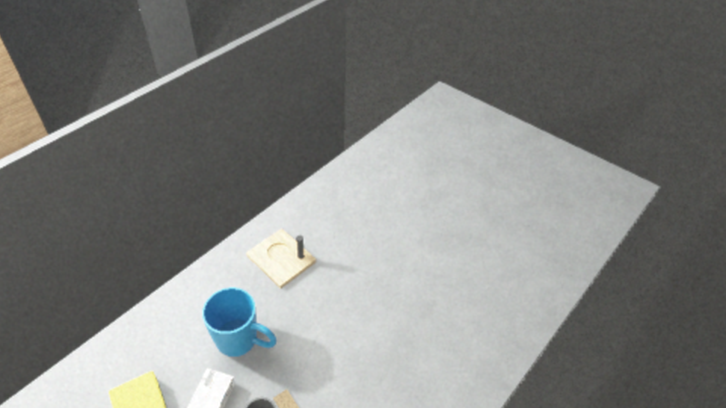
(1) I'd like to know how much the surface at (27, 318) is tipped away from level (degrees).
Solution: 90 degrees
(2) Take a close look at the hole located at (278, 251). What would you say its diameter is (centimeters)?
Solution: 4cm
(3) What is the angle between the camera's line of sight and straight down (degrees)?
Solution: 42 degrees
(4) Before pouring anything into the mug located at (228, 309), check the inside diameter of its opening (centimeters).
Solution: 7cm
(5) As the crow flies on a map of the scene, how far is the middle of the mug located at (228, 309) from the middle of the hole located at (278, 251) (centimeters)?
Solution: 17cm
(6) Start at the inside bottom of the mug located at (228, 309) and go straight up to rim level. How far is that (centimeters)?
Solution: 8cm
